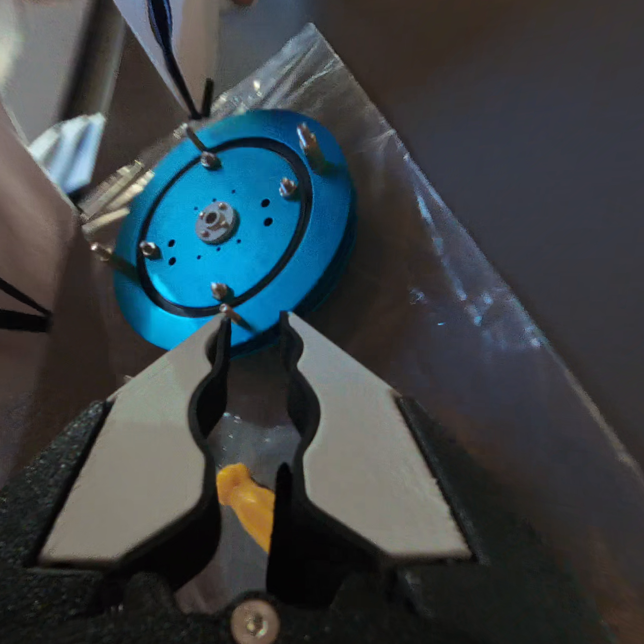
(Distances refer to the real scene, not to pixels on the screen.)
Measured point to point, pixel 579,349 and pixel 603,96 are 0.10 m apart.
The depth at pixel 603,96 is 0.18 m.
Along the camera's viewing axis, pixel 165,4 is 0.19 m out.
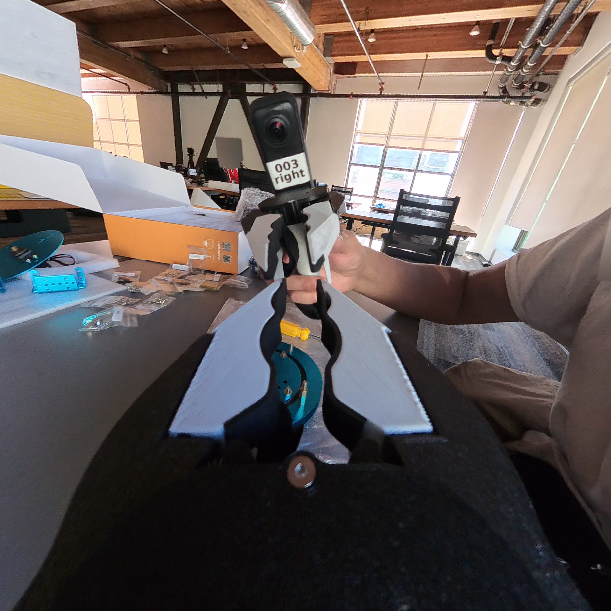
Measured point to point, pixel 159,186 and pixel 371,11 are 4.87 m apart.
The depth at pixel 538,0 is 2.91 m.
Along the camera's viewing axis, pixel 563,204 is 2.96 m out.
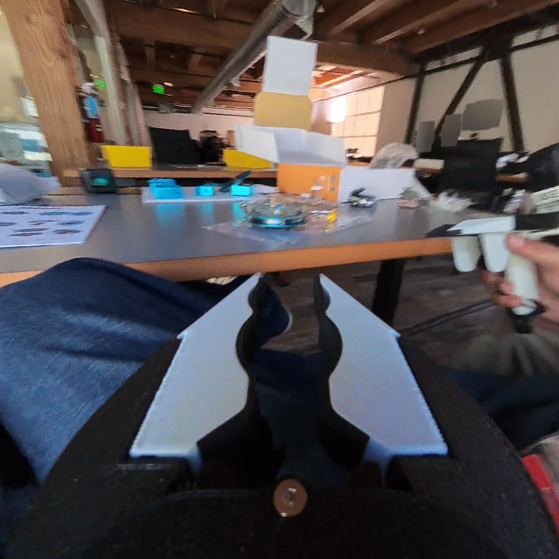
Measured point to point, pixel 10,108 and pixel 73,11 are 1.81 m apart.
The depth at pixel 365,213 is 0.68 m.
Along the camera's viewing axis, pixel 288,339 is 1.52 m out.
